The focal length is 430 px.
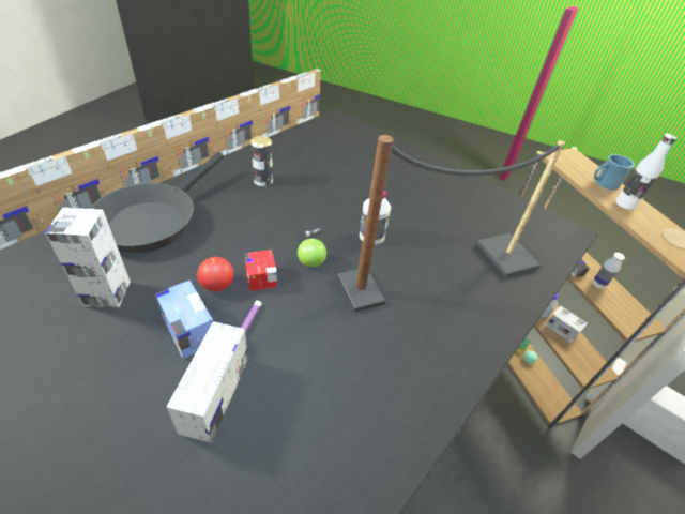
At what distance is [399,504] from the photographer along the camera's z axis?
0.662 metres

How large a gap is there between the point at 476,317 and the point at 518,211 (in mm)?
452

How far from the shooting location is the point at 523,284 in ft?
3.380

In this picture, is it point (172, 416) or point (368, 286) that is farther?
point (368, 286)

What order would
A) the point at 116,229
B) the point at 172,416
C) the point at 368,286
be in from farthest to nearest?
the point at 116,229, the point at 368,286, the point at 172,416

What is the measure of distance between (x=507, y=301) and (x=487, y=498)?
93.7 cm

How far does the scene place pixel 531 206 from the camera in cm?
98.1

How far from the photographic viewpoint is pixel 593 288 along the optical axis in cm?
148.4

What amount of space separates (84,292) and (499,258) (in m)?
0.925

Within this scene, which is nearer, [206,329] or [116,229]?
[206,329]

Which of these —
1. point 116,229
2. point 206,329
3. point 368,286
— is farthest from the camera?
point 116,229

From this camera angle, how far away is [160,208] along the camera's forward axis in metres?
1.115

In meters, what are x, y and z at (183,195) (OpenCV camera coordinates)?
(-0.407, -0.158, 1.105)

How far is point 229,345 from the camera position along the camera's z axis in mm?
731

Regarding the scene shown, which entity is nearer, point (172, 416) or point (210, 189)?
point (172, 416)

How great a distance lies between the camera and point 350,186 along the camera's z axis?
1.262 m

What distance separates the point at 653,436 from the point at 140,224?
2.005 meters

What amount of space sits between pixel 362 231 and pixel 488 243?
1.072 feet

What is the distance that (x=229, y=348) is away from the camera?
72.7 centimetres

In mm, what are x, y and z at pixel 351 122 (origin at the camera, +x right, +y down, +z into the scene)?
(33, -483, 1552)

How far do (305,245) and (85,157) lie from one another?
0.636m

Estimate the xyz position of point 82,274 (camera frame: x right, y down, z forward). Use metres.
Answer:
(-0.491, 0.033, 0.816)

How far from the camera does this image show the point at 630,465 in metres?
1.655
